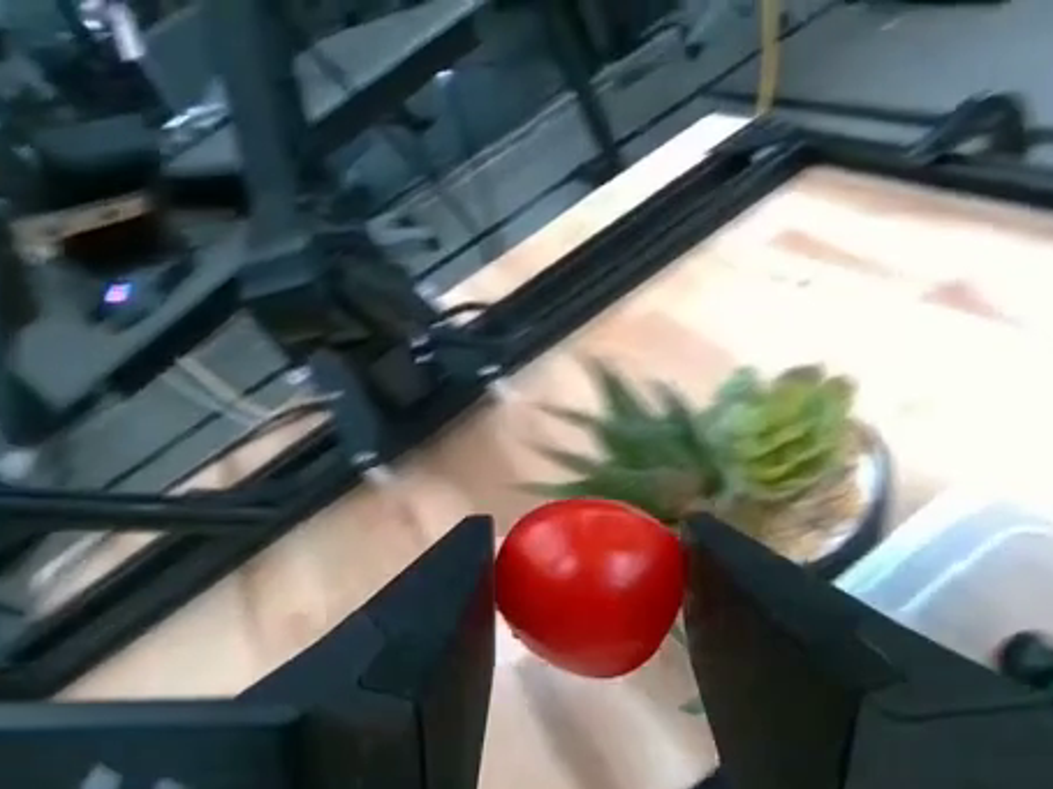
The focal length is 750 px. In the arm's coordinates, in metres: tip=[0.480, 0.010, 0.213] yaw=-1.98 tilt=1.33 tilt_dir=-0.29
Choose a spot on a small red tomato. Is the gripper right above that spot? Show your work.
Small red tomato: at (591, 558)
Spot straight below the gripper: (598, 544)
Gap right in the image ≈ 0.001 m
Gap up in the image ≈ -0.010 m
Image right, in the arm's axes = (cos(yaw), sin(yaw)) = (cos(-1.98), sin(-1.98)) = (-0.398, -0.917)
Image up, in the arm's axes = (-sin(yaw), cos(yaw)) = (0.917, -0.398)
Move = gap right × image right + gap up × image up = 0.001 × (-0.398, -0.917) + (-0.010) × (0.917, -0.398) = (-0.010, 0.003) m
Target = tip + move = (0.480, 0.010) + (-0.010, 0.003) = (0.470, 0.013) m
Length of the move = √((-0.010)² + 0.003²) = 0.010 m
Lined up (within 0.02 m)? 0.010 < 0.02, so yes
